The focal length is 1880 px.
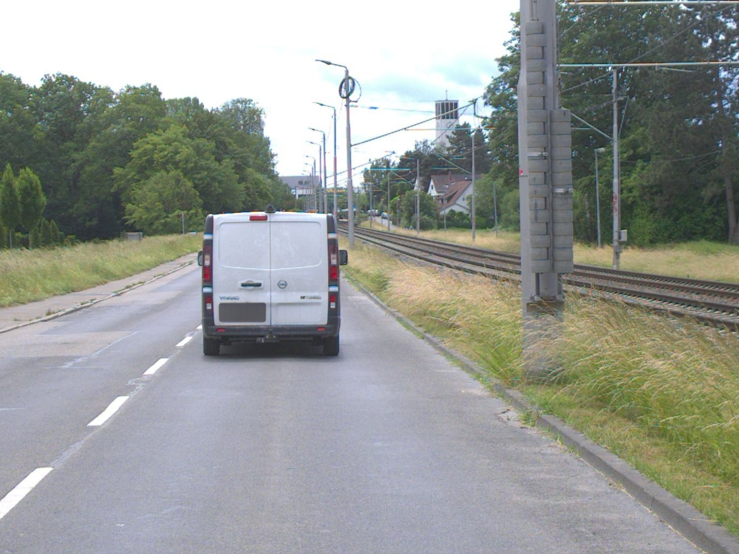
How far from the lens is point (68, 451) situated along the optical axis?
14294mm

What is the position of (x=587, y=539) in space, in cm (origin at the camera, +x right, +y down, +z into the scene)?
(116, 139, 1004)

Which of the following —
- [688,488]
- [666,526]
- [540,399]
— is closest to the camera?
[666,526]

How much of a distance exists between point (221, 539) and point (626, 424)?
18.1 feet

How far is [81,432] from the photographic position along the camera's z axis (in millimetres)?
15857

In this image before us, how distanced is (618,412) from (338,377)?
24.3ft

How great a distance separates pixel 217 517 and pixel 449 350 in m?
16.7

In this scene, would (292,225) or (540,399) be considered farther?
(292,225)

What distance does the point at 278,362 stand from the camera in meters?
25.0

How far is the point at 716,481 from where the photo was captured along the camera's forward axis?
11582mm

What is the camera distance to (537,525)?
34.9 feet

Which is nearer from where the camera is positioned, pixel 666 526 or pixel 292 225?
pixel 666 526

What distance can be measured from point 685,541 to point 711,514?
0.25 metres

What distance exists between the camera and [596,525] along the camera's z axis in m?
10.5

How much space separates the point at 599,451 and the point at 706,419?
146cm

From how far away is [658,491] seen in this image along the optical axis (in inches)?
442

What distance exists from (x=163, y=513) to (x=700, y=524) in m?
3.17

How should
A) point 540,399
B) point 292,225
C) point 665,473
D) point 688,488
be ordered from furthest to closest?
point 292,225
point 540,399
point 665,473
point 688,488

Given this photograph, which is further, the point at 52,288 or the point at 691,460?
the point at 52,288

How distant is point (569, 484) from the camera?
1231 cm

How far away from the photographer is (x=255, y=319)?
78.6ft

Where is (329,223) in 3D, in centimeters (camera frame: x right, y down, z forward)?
(-52, -68, 2408)

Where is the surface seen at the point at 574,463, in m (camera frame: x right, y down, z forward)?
(1.47, 1.33, 13.50)
